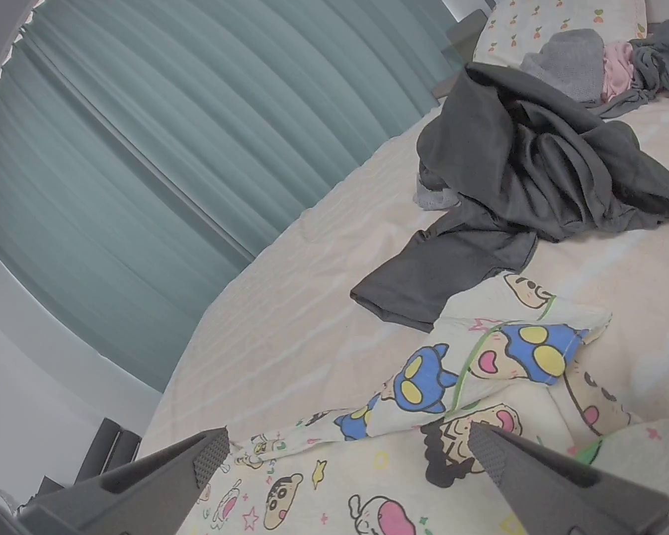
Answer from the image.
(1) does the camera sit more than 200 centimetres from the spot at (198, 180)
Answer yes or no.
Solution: no
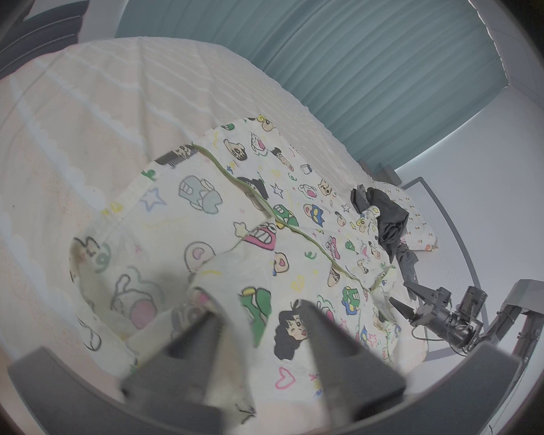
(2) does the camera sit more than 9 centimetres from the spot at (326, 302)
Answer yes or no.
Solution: yes
